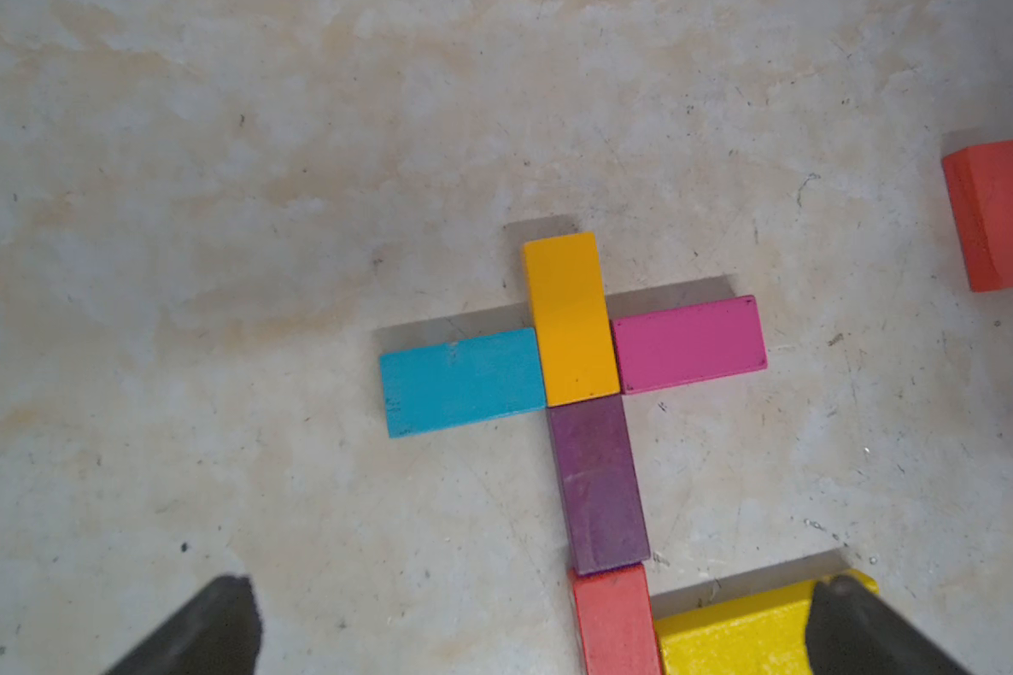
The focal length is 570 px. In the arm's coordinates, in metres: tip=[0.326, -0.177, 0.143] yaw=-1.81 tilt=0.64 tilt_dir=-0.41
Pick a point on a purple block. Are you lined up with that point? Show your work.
Purple block: at (584, 425)
Where the gripper would land if lowered straight down: (469, 457)
Gap right in the image ≈ 0.042 m
Gap up in the image ≈ 0.012 m
Image right, in the arm's axes = (cos(yaw), sin(yaw)) = (cos(-1.81), sin(-1.81)) = (-0.237, -0.972)
Image up, in the arm's axes = (-sin(yaw), cos(yaw)) = (0.972, -0.237)
Move = gap right · image right + gap up · image up = 0.042 · (-0.237, -0.972) + 0.012 · (0.972, -0.237) = (0.002, -0.044) m
New position = tip + move = (0.326, -0.177) + (0.002, -0.044) = (0.328, -0.221) m
Distance to move = √(0.002² + (-0.044)²) = 0.044 m
Lined up (within 0.02 m)? 0.044 ≥ 0.02, so no
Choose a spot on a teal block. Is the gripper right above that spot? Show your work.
Teal block: at (459, 382)
Where the gripper would land if lowered straight down: (469, 457)
Gap right in the image ≈ -0.005 m
Gap up in the image ≈ 0.028 m
Image right, in the arm's axes = (cos(yaw), sin(yaw)) = (cos(-1.81), sin(-1.81)) = (-0.237, -0.972)
Image up, in the arm's axes = (-sin(yaw), cos(yaw)) = (0.972, -0.237)
Move = gap right · image right + gap up · image up = -0.005 · (-0.237, -0.972) + 0.028 · (0.972, -0.237) = (0.028, -0.002) m
New position = tip + move = (0.326, -0.177) + (0.028, -0.002) = (0.354, -0.179) m
Distance to move = √(0.028² + (-0.002)²) = 0.028 m
Lined up (within 0.02 m)? 0.028 ≥ 0.02, so no
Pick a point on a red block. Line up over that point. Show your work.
Red block: at (1005, 243)
Where the gripper would land if lowered straight down: (469, 457)
Gap right in the image ≈ 0.222 m
Gap up in the image ≈ 0.080 m
Image right, in the arm's axes = (cos(yaw), sin(yaw)) = (cos(-1.81), sin(-1.81)) = (-0.237, -0.972)
Image up, in the arm's axes = (-sin(yaw), cos(yaw)) = (0.972, -0.237)
Move = gap right · image right + gap up · image up = 0.222 · (-0.237, -0.972) + 0.080 · (0.972, -0.237) = (0.025, -0.235) m
New position = tip + move = (0.326, -0.177) + (0.025, -0.235) = (0.351, -0.412) m
Distance to move = √(0.025² + (-0.235)²) = 0.236 m
Already lined up (within 0.02 m)? 0.236 ≥ 0.02, so no
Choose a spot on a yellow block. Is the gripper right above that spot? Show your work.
Yellow block: at (732, 646)
Where the gripper would land if lowered straight down: (469, 457)
Gap right in the image ≈ 0.097 m
Gap up in the image ≈ -0.063 m
Image right, in the arm's axes = (cos(yaw), sin(yaw)) = (cos(-1.81), sin(-1.81)) = (-0.237, -0.972)
Image up, in the arm's axes = (-sin(yaw), cos(yaw)) = (0.972, -0.237)
Move = gap right · image right + gap up · image up = 0.097 · (-0.237, -0.972) + (-0.063) · (0.972, -0.237) = (-0.084, -0.079) m
New position = tip + move = (0.326, -0.177) + (-0.084, -0.079) = (0.242, -0.256) m
Distance to move = √((-0.084)² + (-0.079)²) = 0.115 m
Lined up (within 0.02 m)? 0.115 ≥ 0.02, so no
